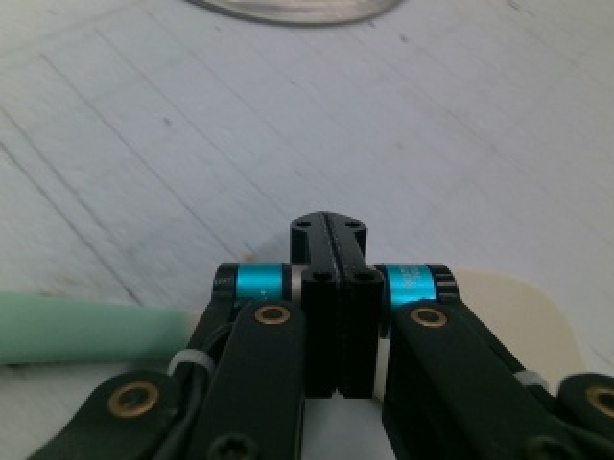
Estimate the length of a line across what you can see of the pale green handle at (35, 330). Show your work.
Actual size ~ 1.4 cm
Opposite edges: (35, 296), (35, 363)
Size in the image = 363 - 296 = 67 px
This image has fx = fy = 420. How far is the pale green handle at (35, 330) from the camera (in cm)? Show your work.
Distance from the camera = focal length * actual size / size in the image = 420 * 1.4 / 67 = 8.8 cm
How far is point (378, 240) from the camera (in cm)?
12.2
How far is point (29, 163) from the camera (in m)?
0.111
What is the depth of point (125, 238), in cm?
10.7
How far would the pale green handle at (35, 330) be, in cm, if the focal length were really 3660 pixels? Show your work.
Distance from the camera = focal length * actual size / size in the image = 3660 * 1.4 / 67 = 76.5 cm
